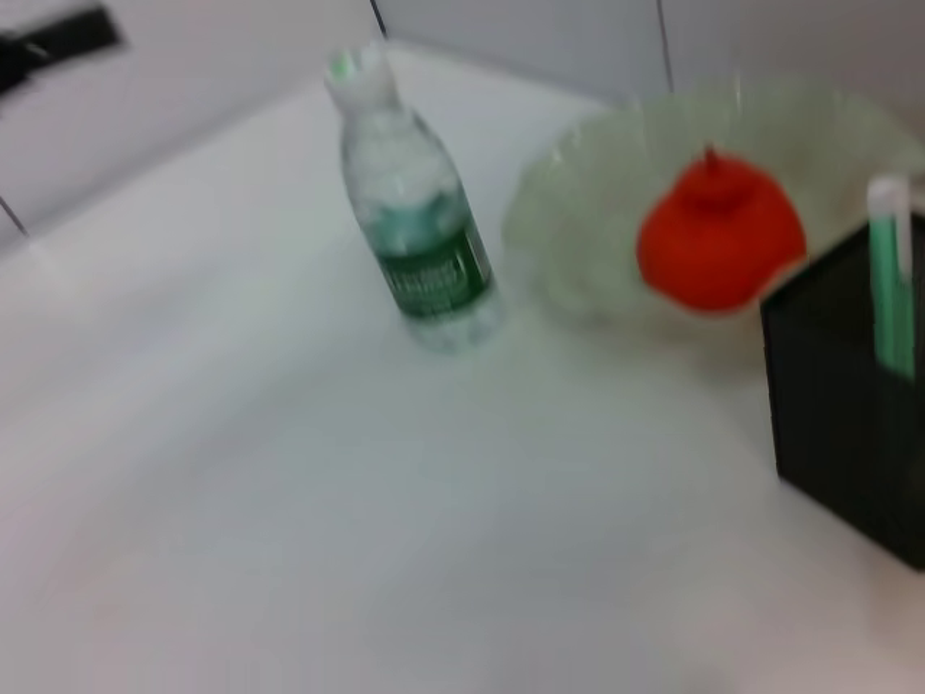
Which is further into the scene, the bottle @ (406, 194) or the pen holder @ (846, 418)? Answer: The bottle is the farther one.
